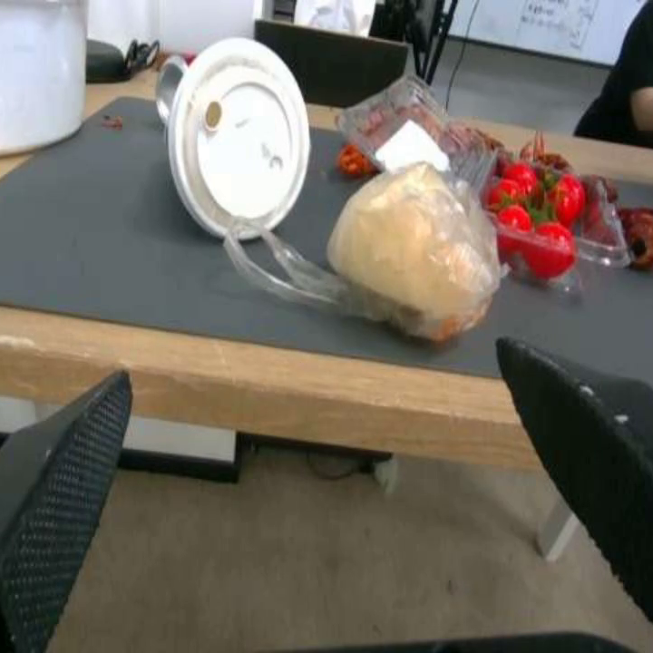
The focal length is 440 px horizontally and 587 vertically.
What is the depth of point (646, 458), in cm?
7.1
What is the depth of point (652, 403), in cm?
8.1
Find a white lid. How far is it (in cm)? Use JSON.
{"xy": [239, 139], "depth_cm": 25.9}
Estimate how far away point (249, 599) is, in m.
0.908
